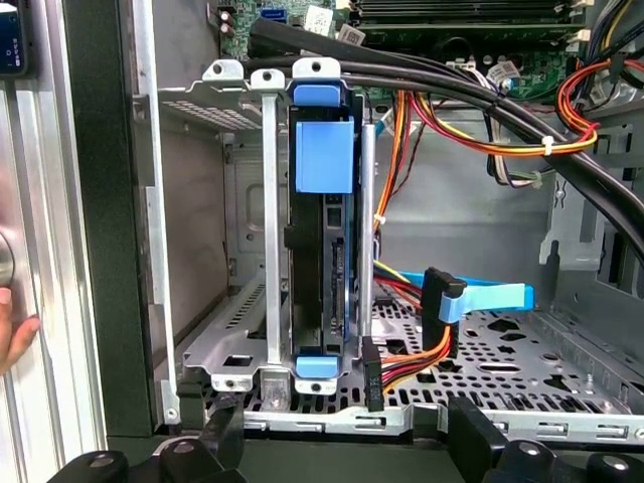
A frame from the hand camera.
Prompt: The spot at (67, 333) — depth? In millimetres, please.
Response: 340 millimetres from the camera.

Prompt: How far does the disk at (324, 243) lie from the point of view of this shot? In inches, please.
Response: The disk at (324, 243) sits about 6.2 inches away.

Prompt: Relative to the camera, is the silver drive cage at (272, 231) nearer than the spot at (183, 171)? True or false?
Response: true

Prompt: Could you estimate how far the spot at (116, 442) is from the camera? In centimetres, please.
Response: Around 15.5 centimetres.

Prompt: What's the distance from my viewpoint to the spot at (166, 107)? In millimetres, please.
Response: 183 millimetres or so.

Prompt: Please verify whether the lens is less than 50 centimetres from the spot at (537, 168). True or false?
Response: true

